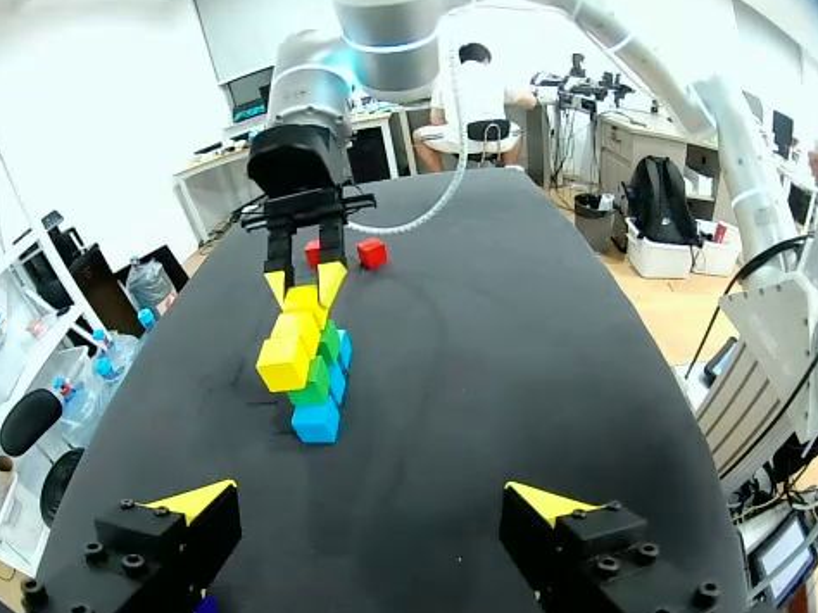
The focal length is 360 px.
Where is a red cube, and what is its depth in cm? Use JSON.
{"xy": [373, 251], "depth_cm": 48.6}
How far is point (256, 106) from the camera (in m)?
2.721
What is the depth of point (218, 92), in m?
2.587
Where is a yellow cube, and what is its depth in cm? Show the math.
Pixel: (285, 363)
Edges: (283, 337), (283, 391)
Apparent size = 391 - 337 = 54 px
Real size ≈ 4.1 cm
Depth = focal length · real size / apparent size = 360 · 4.1 / 54 = 27.3 cm
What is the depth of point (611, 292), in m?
0.370
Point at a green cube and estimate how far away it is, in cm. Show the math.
Pixel: (314, 394)
Edges: (301, 405), (327, 368)
Apparent size = √((327 - 301)² + (405 - 368)²) = 45 px
Real size ≈ 3.7 cm
Depth = focal length · real size / apparent size = 360 · 3.7 / 45 = 29.6 cm
